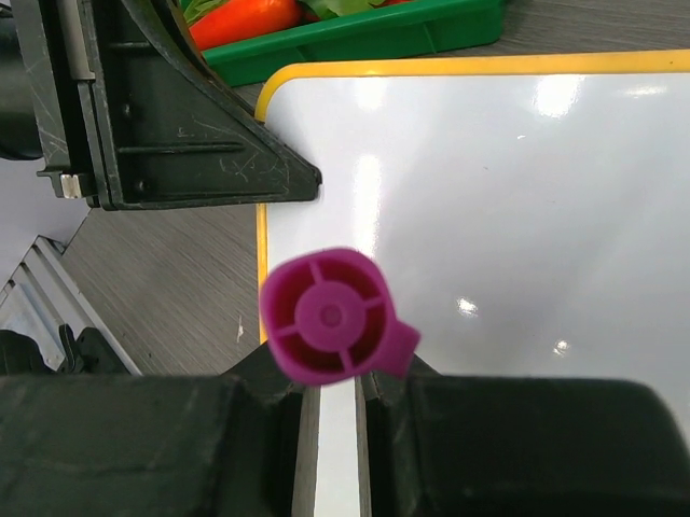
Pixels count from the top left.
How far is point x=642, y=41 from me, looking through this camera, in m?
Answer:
0.289 meters or so.
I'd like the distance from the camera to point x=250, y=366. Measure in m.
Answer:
Depth: 0.086 meters.
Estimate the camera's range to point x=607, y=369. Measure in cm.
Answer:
The depth is 14.1 centimeters.
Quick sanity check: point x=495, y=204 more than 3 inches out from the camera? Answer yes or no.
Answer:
Yes
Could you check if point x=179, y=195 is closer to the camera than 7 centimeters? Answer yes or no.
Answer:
No
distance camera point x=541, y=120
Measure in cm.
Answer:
The camera is 13.3 centimeters from point x=541, y=120.
